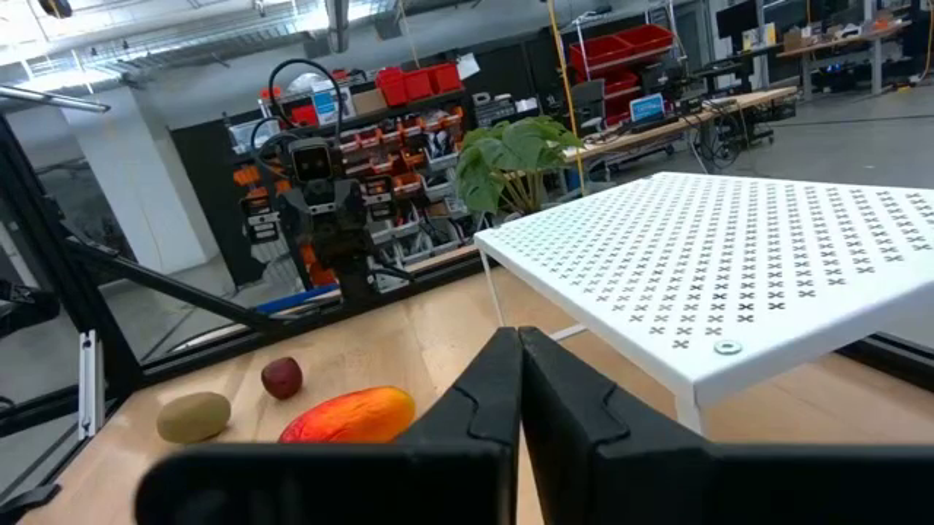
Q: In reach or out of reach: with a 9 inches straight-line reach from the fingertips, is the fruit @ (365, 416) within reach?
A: No
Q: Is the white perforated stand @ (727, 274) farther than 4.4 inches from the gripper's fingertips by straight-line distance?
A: Yes
